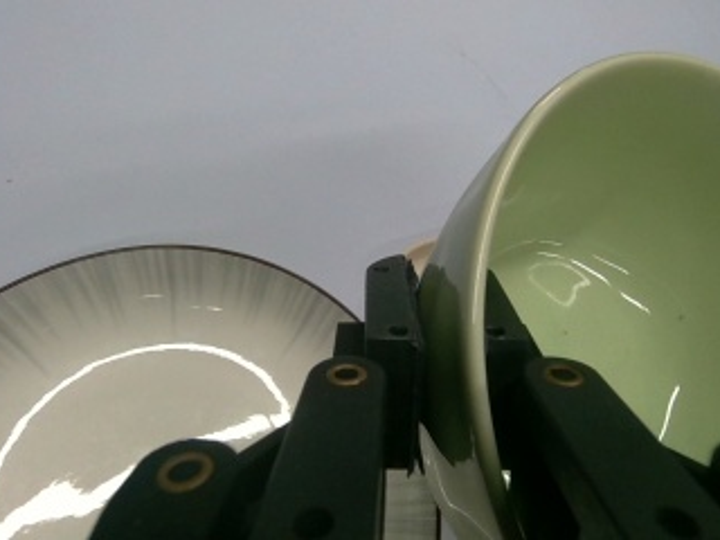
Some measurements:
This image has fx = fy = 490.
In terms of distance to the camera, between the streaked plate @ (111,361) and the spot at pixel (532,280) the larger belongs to the streaked plate @ (111,361).
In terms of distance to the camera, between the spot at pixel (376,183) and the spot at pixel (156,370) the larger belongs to the spot at pixel (376,183).
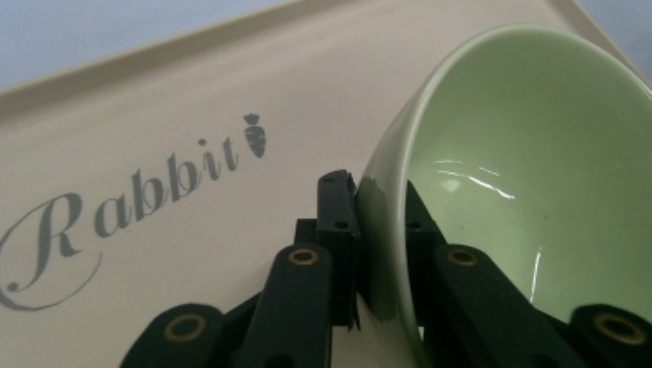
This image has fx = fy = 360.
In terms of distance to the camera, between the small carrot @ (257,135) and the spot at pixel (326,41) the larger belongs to the spot at pixel (326,41).
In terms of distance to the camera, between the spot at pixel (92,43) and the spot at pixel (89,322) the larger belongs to the spot at pixel (92,43).
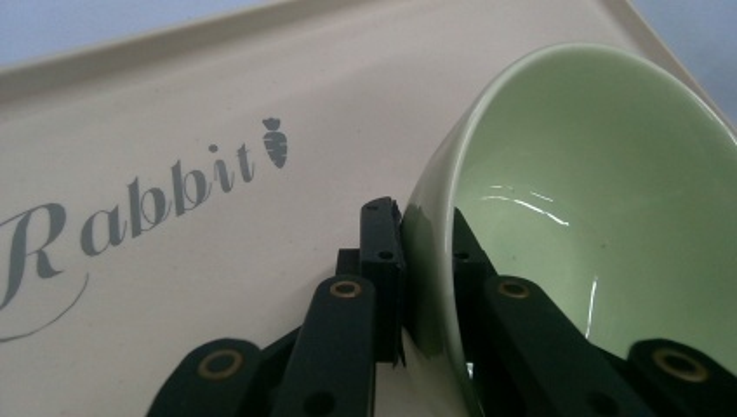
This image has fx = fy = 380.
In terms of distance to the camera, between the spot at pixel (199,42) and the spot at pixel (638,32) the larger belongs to the spot at pixel (638,32).
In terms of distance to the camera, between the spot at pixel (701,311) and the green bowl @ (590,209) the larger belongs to the green bowl @ (590,209).
